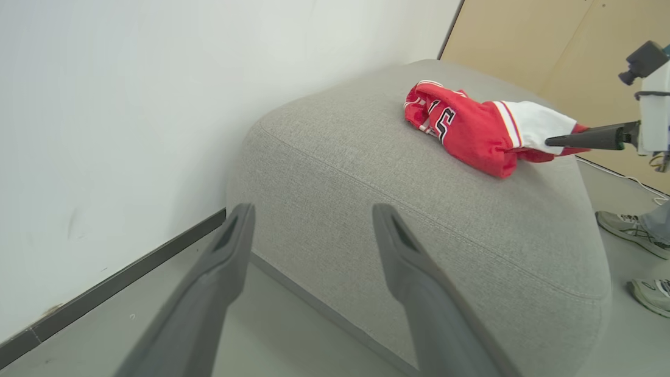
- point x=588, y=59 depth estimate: 154.4 cm
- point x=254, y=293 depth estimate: 60.9 cm
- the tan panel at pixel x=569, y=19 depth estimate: 150.2 cm
